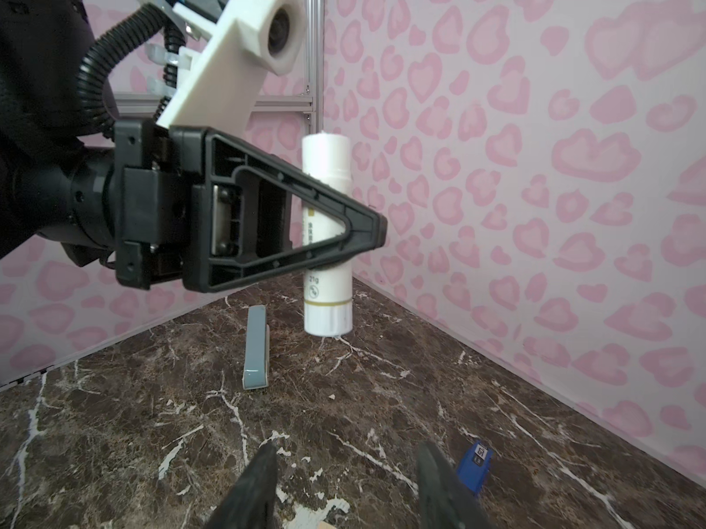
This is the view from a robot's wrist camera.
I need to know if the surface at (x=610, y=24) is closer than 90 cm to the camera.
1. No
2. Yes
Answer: 2
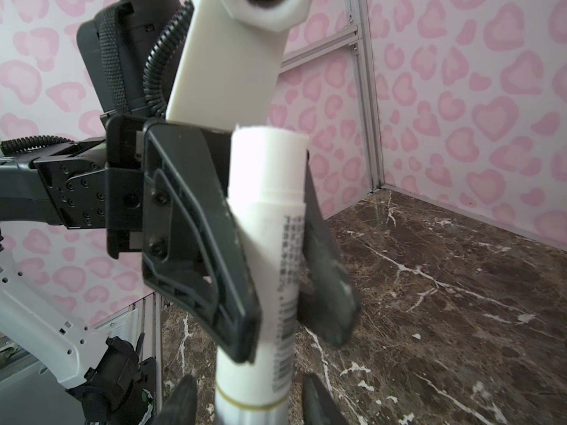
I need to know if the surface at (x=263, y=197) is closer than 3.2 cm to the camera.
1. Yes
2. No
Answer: 2
